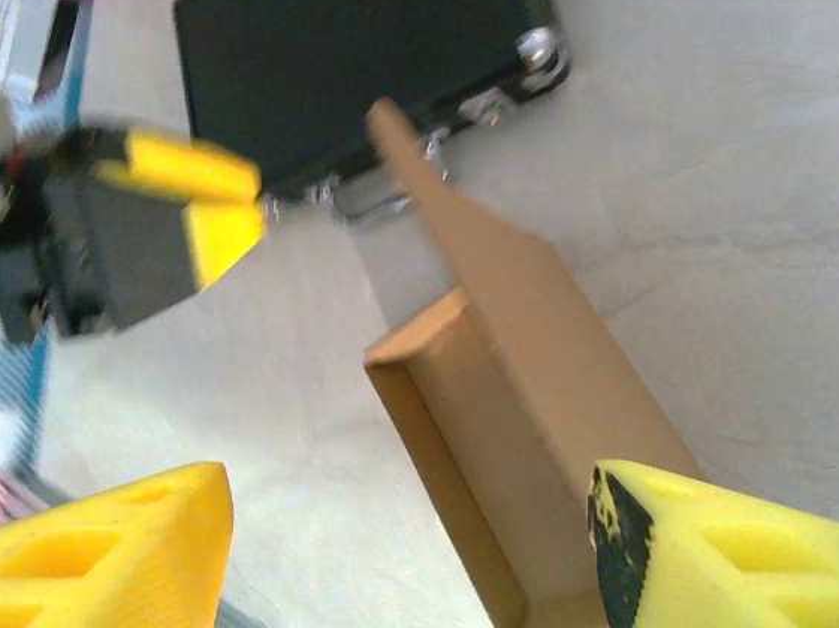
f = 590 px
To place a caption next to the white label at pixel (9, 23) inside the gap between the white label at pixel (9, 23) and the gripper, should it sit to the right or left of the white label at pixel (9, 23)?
right
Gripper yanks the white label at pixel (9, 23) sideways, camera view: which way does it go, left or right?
right
